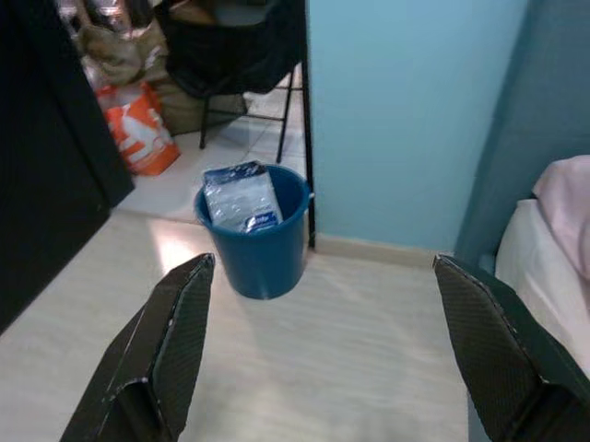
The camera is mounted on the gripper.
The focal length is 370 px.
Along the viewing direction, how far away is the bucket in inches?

About 32.6 inches

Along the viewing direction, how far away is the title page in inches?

The camera can't see the title page from here.

